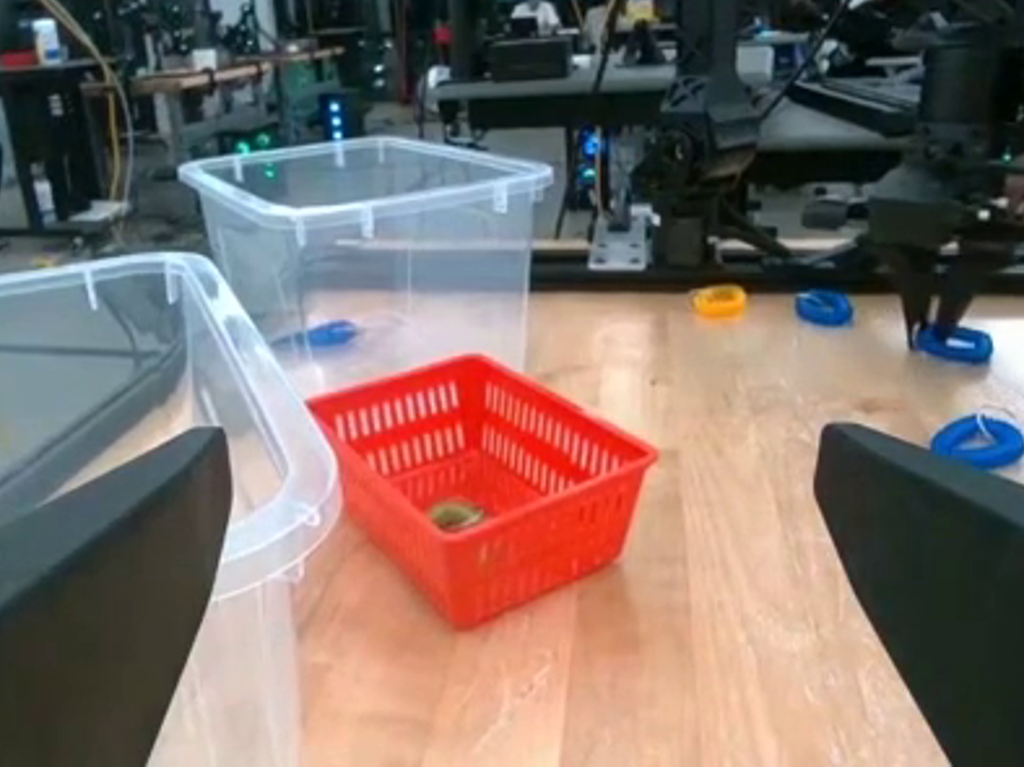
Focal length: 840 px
Determine the physical width of the red basket. Answer in centimetres. Number only. Answer: 12.4
Which is farther away in this picture, the orange keychain or the red basket? Answer: orange keychain
